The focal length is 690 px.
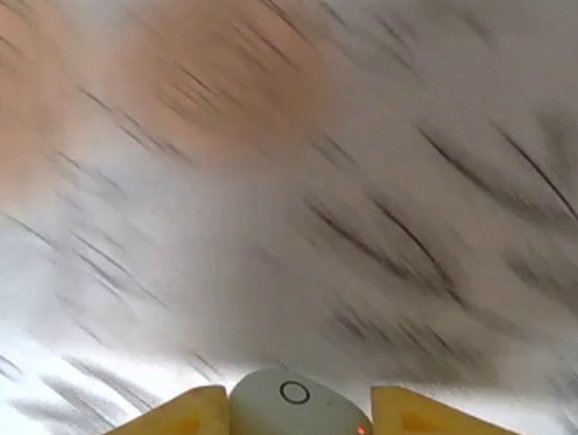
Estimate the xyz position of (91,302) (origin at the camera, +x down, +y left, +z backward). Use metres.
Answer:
(0.013, 0.031, -0.109)

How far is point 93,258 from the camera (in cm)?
10.7

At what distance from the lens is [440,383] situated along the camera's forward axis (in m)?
0.106

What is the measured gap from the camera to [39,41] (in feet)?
0.320

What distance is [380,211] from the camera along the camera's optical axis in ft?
0.325

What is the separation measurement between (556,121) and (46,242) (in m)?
0.078

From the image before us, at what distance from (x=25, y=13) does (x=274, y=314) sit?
0.189 feet

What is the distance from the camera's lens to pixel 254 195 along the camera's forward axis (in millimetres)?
101

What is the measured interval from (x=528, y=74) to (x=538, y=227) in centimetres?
2.2

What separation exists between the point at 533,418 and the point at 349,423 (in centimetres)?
3.6

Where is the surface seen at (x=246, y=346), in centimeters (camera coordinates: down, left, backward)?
(2.0, 0.7, -10.8)

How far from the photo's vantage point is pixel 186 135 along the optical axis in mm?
99

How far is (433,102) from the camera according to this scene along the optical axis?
0.094 meters

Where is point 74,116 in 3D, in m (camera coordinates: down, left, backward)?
(-0.015, 0.032, -0.100)

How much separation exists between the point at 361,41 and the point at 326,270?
0.034 metres

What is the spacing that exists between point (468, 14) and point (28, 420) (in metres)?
0.095

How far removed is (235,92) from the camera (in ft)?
0.316

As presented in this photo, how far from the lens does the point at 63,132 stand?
0.101 m
